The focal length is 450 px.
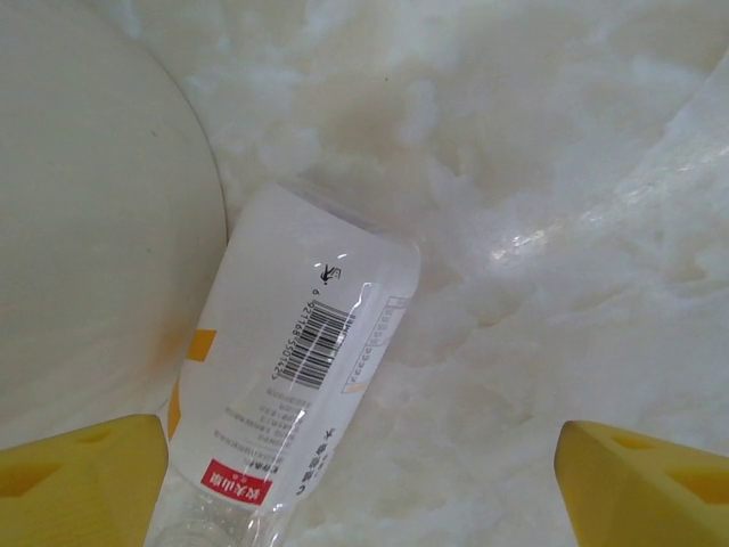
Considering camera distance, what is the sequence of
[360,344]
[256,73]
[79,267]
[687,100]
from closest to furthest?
[79,267] → [360,344] → [687,100] → [256,73]

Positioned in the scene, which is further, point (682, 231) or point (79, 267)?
point (682, 231)

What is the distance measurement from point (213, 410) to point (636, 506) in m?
0.12

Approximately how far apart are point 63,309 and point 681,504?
0.13 m

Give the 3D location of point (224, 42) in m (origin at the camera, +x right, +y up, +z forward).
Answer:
(-0.057, 0.102, 0.193)

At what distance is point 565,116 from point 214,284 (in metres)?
0.14

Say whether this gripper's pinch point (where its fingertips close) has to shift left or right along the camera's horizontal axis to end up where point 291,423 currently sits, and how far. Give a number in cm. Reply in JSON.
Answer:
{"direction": "left", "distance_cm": 2.2}

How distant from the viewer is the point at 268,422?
5.54 inches

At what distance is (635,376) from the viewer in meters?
0.18

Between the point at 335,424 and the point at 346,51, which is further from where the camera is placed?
the point at 346,51

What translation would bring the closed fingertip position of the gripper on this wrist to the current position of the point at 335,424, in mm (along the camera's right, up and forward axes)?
(-8, -16, 60)

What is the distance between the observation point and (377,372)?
20.0 centimetres

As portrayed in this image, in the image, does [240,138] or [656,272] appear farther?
[240,138]

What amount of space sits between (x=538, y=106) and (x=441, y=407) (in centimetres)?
13.0

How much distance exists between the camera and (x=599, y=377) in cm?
18.2

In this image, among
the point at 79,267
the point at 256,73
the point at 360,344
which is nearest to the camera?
the point at 79,267

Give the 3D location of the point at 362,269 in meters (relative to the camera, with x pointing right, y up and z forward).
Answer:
(0.002, 0.002, 0.134)

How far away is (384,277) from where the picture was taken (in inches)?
5.50

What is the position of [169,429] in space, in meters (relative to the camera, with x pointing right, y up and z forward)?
(-0.064, -0.052, 0.152)

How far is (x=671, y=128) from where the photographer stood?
0.546ft

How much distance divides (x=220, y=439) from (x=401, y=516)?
0.356 feet

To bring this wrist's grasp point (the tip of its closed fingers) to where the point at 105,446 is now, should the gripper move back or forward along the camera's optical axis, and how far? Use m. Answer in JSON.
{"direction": "back", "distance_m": 0.018}

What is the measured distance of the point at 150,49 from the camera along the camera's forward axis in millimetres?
199

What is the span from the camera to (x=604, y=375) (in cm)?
18.2

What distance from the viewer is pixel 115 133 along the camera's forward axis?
130 mm

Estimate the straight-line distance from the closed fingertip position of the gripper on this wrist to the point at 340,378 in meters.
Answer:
0.05

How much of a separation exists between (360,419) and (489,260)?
0.09 metres
